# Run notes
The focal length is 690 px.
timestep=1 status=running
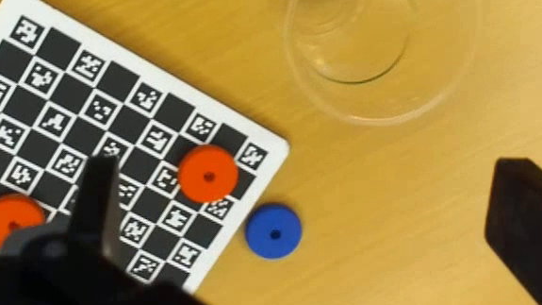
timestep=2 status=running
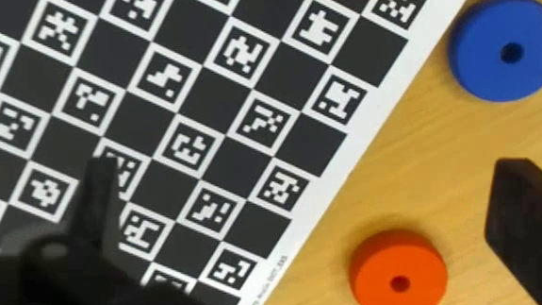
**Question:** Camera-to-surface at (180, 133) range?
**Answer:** approx. 248 millimeters

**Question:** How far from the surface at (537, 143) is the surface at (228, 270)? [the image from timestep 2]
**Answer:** approx. 126 millimeters

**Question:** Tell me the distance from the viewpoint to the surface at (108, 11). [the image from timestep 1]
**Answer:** approx. 398 millimeters

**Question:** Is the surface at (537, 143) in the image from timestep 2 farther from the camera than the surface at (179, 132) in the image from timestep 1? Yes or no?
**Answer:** no

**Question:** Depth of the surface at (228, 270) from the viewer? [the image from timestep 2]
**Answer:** approx. 277 millimeters

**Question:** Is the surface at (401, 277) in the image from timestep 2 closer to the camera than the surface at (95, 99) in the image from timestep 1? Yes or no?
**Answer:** yes

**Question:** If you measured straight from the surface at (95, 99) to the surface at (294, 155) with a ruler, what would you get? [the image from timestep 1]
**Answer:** approx. 136 millimeters

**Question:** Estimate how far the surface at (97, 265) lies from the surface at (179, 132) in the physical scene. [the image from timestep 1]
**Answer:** approx. 315 millimeters

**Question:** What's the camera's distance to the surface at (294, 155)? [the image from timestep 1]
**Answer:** approx. 458 millimeters

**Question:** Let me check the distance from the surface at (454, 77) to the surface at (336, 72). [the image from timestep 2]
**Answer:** approx. 43 millimeters

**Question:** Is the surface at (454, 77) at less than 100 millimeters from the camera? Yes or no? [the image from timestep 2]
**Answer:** no

